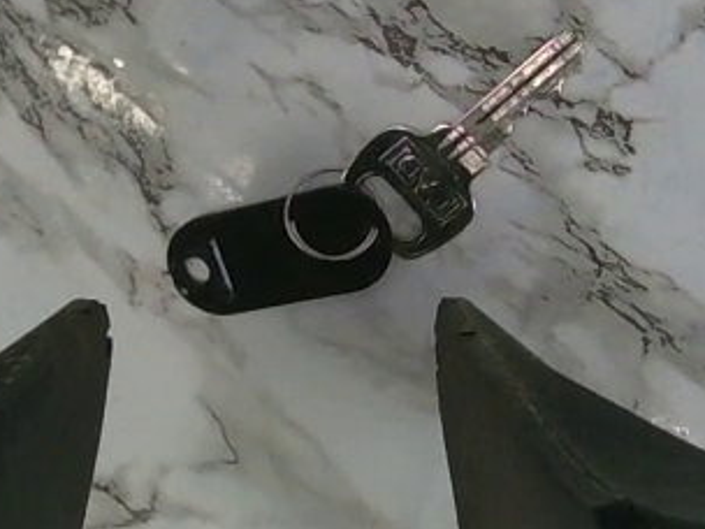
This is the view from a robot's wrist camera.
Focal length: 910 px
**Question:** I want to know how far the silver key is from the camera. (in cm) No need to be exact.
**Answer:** 17 cm

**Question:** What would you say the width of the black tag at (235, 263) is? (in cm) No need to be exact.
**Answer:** 2 cm

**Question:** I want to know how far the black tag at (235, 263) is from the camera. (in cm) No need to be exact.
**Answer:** 19 cm

